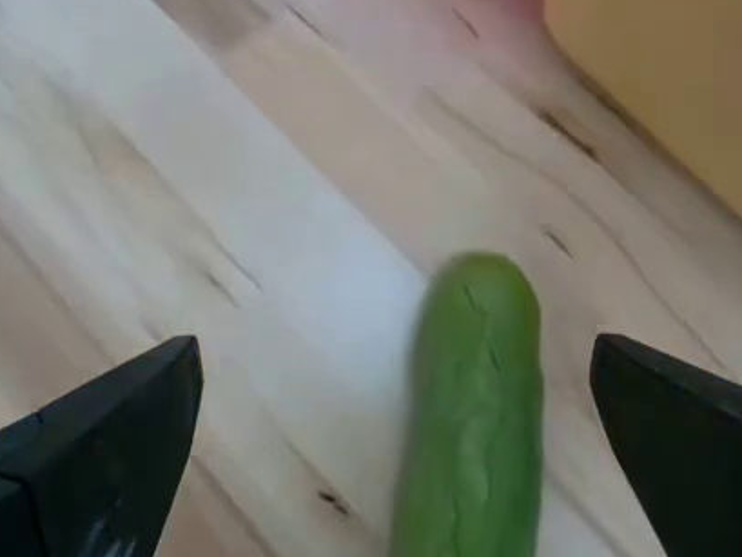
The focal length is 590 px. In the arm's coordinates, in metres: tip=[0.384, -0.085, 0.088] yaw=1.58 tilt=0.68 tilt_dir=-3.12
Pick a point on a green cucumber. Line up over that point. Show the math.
Green cucumber: at (470, 414)
Going straight down, the gripper lands at: (378, 407)
Gap right in the image ≈ 0.023 m
Gap up in the image ≈ -0.005 m
Image right, in the arm's axes = (cos(yaw), sin(yaw)) = (cos(1.58), sin(1.58)) = (-0.009, 1.000)
Image up, in the arm's axes = (-sin(yaw), cos(yaw)) = (-1.000, -0.009)
Move = gap right × image right + gap up × image up = 0.023 × (-0.009, 1.000) + (-0.005) × (-1.000, -0.009) = (0.005, 0.023) m
New position = tip + move = (0.384, -0.085) + (0.005, 0.023) = (0.389, -0.062) m
Distance to move = √(0.005² + 0.023²) = 0.024 m
Lined up before the move (within 0.02 m)? 0.024 ≥ 0.02, so no
